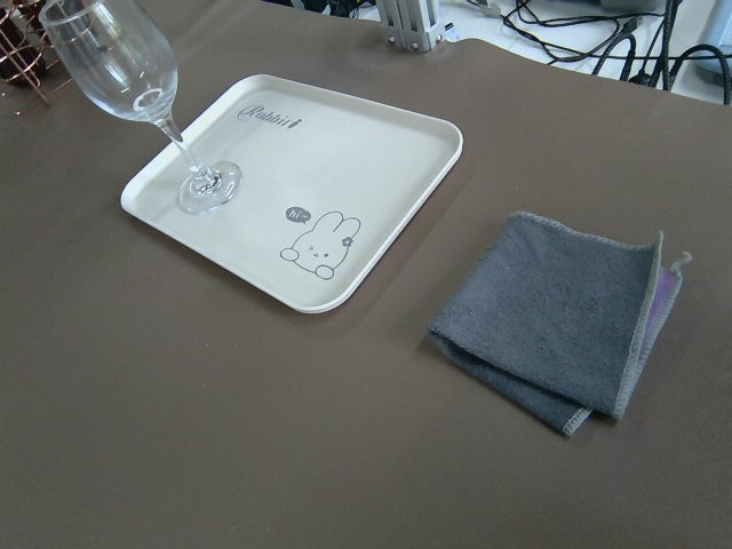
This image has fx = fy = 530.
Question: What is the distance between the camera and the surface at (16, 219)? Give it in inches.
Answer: 23.6 in

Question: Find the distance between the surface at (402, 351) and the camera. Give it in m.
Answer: 0.369 m

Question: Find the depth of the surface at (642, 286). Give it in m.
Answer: 0.339 m

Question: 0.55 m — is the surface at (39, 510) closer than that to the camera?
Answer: yes

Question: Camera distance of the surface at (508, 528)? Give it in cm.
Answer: 28.9 cm

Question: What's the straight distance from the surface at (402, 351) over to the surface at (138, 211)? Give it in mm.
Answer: 330 mm

